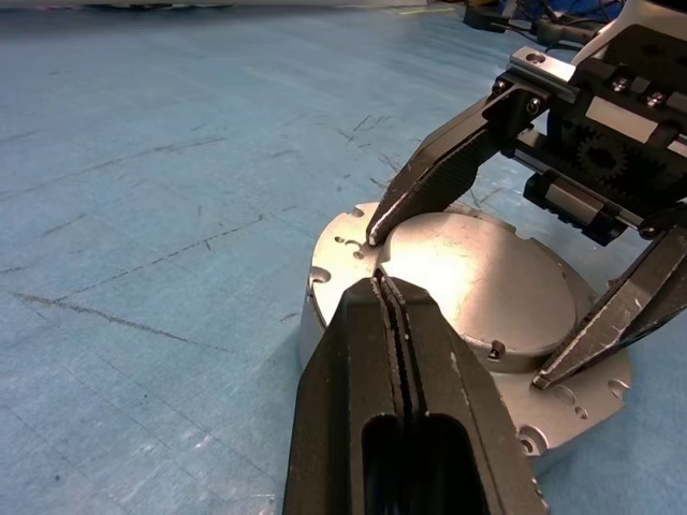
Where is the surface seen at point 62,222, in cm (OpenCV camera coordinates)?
(-11.9, -1.6, 17.7)

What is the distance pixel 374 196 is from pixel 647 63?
135 millimetres

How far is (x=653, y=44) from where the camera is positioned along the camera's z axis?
0.126 metres

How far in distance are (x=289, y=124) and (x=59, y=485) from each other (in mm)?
251

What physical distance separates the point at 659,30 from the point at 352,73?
34.3 centimetres

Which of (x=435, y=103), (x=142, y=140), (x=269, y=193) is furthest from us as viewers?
(x=435, y=103)

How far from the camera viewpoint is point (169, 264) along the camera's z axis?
16.7 centimetres

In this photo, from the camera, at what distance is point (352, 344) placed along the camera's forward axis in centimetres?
6.9

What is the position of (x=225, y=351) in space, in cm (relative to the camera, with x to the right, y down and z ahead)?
(-3.9, 3.0, 13.8)

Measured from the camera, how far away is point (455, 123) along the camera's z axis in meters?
0.147

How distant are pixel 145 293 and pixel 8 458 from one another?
0.063 m

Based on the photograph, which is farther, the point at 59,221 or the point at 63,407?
the point at 59,221

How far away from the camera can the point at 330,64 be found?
0.448 meters

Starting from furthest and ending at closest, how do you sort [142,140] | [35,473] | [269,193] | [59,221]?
1. [142,140]
2. [269,193]
3. [59,221]
4. [35,473]

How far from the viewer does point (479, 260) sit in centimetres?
12.2

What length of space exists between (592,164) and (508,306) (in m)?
0.069

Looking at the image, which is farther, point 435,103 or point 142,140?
point 435,103

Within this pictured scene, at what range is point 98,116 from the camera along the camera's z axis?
0.866 feet

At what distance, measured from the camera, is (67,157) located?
0.220m

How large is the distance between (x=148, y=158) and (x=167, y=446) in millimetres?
172

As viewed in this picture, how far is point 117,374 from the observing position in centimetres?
12.5

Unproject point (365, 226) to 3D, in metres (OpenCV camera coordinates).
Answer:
(0.007, -0.011, 0.142)

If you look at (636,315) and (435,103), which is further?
(435,103)
